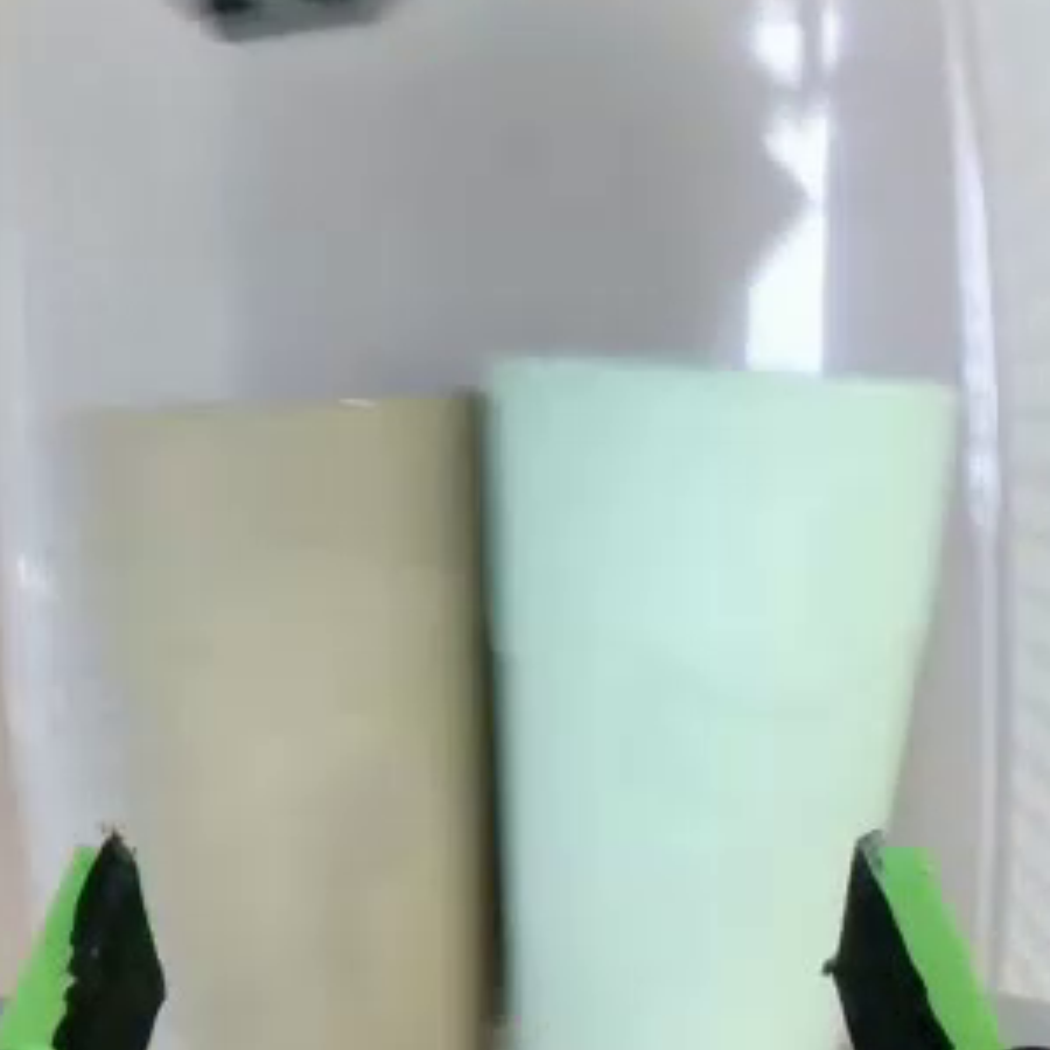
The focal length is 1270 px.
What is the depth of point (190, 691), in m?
0.231
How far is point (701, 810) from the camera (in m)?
0.207
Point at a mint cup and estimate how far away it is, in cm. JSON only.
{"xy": [719, 750], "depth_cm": 20.3}
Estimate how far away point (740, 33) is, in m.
0.357
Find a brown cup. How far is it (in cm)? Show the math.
Position in the image: (292, 775)
Endpoints: (130, 792), (487, 781)
Size in pixels = sqrt((487 - 130)^2 + (792 - 781)^2) = 357 px
Actual size: about 7.2 cm
Depth = focal length * actual size / size in pixels = 1270 * 7.2 / 357 = 25.6 cm
